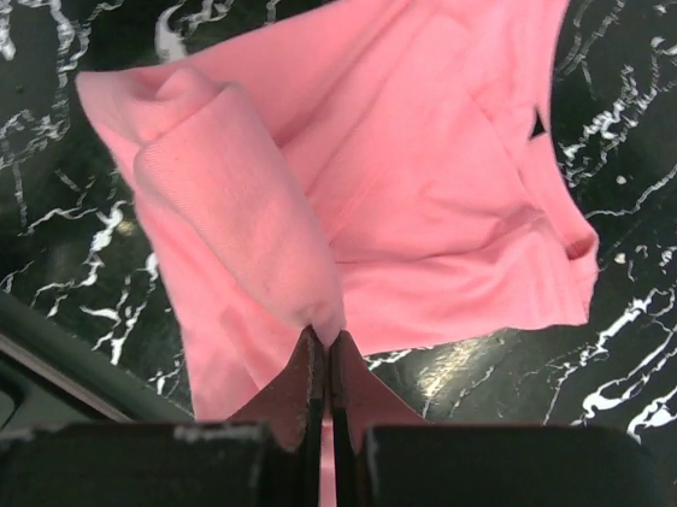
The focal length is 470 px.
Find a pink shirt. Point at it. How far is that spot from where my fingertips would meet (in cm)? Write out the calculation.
Where the fingertips would meet: pixel (328, 341), depth ~ 14.9 cm
Pink shirt: pixel (425, 202), depth ~ 26.7 cm
Forward = object depth - fingertip depth = 26.7 - 14.9 = 11.8 cm
Right of the fingertips ~ 5.4 cm
Down from the fingertips ~ -6.3 cm
Total distance = sqrt(forward**2 + right**2 + down**2) = sqrt(11.8**2 + 5.4**2 + (-6.3)**2) = 14.4 cm
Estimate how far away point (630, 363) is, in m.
0.314
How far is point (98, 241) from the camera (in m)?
0.279
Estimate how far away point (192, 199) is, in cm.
13.9
